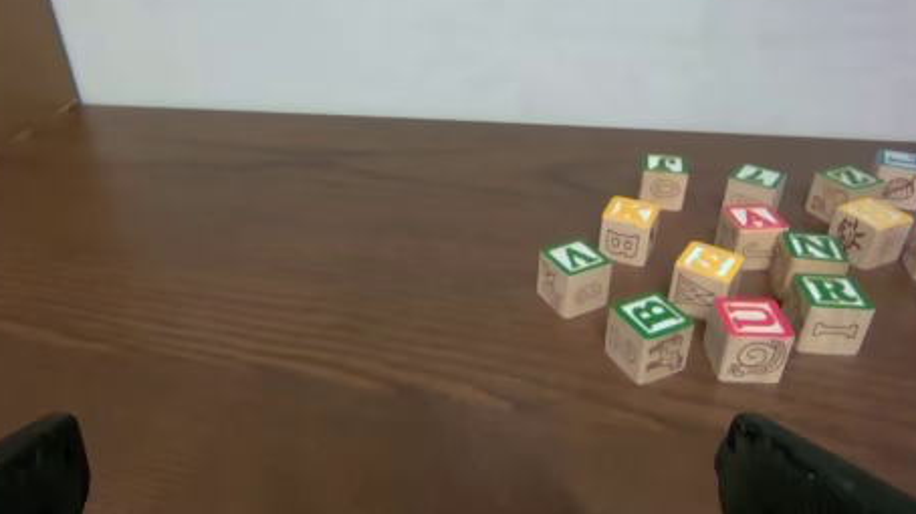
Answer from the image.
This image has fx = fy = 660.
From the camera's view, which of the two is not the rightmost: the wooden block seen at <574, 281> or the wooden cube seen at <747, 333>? the wooden block
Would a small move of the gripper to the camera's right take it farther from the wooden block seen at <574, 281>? no
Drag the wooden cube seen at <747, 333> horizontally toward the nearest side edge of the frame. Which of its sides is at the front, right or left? right
